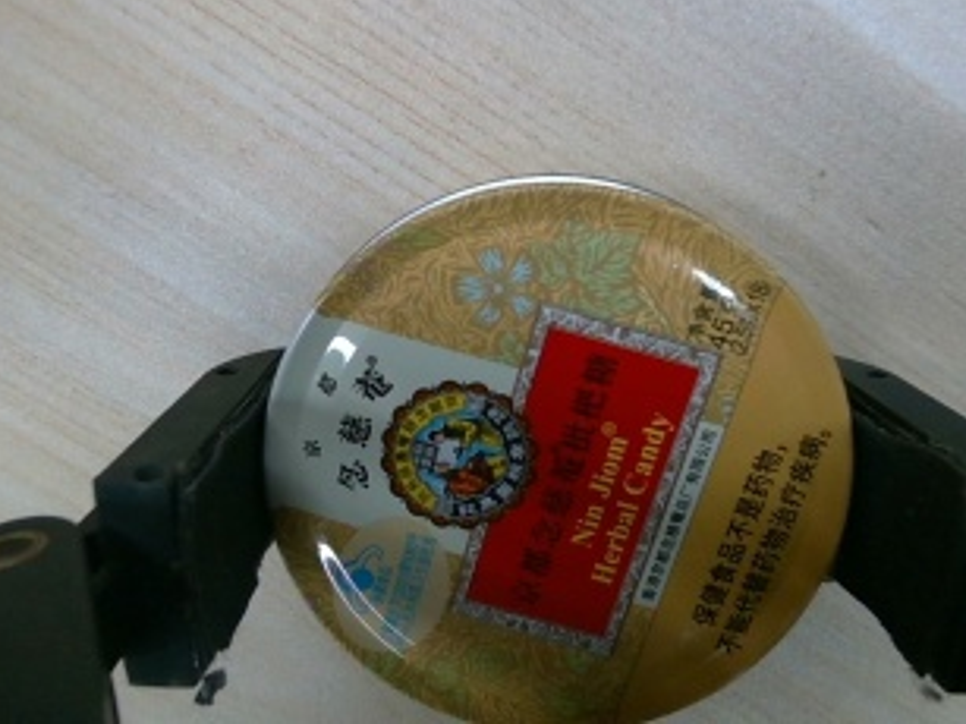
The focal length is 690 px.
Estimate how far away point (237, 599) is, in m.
0.073
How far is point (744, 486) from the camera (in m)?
0.071
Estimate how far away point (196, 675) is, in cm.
6.6
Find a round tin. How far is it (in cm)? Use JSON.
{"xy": [558, 420], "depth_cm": 7.0}
